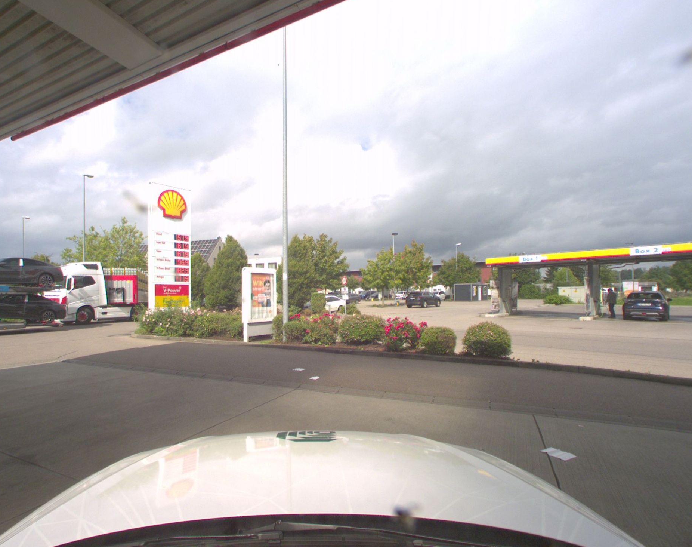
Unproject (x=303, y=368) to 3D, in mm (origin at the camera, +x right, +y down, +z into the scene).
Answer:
(-959, 2060, 7825)

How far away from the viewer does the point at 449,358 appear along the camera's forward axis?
8.67m

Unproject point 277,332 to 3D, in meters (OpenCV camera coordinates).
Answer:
(-2.55, 2.12, 12.77)

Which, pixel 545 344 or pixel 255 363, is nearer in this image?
pixel 255 363

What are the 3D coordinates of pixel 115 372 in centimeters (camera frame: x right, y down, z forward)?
(-511, 216, 733)

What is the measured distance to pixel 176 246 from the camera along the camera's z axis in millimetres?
17060

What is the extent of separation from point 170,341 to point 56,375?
6049 millimetres

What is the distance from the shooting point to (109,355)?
9.62m

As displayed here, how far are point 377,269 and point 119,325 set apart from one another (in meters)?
25.2

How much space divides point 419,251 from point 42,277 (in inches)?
1428

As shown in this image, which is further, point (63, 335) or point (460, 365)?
point (63, 335)

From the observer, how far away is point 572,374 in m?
7.25

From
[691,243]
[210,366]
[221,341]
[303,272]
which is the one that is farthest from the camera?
[303,272]

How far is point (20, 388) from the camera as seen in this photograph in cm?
581

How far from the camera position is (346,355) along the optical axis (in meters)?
9.59

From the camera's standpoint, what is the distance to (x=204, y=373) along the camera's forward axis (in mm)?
7218

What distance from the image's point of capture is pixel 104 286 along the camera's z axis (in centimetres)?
2148

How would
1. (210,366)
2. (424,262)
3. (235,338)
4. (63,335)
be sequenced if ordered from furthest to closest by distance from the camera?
1. (424,262)
2. (63,335)
3. (235,338)
4. (210,366)

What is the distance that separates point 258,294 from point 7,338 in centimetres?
1186

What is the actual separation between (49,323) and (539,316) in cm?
2895

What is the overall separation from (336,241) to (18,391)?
27519 millimetres

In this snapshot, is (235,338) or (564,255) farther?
(564,255)

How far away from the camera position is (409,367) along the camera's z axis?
786 cm
